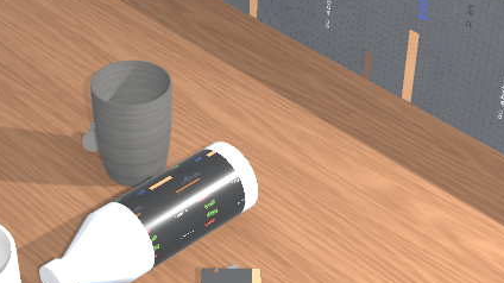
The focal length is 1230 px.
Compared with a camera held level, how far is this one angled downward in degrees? About 36°.
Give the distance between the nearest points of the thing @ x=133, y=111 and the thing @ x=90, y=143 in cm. About 1.0 centimeters.
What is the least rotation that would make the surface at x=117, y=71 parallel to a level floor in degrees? About 90°.
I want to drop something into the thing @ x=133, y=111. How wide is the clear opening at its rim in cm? About 6.7 centimeters.
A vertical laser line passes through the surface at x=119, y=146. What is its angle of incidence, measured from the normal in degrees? About 86°.
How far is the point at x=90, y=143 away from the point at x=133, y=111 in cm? About 10.6 centimeters.
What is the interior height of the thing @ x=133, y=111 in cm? About 8.9 centimeters.
